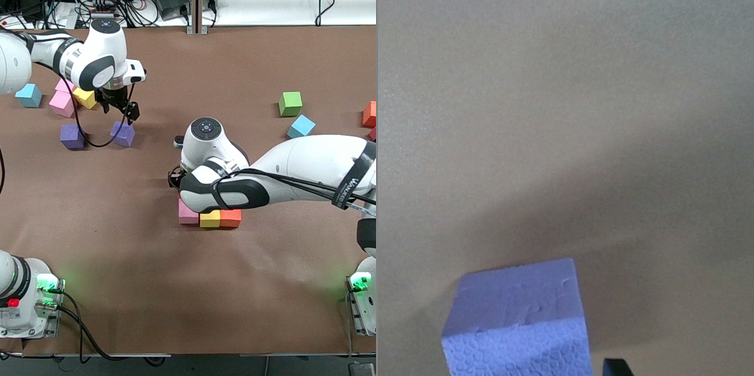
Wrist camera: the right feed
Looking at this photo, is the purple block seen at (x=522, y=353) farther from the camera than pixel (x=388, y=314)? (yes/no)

No

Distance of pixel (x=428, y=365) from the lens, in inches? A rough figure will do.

Roughly 9 inches

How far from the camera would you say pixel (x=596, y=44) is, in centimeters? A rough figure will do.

Roughly 20 centimeters

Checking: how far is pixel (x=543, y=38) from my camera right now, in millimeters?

Roughly 200 millimeters

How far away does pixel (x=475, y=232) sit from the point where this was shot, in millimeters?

Roughly 218 millimeters

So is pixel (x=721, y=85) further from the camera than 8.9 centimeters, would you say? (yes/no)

Yes

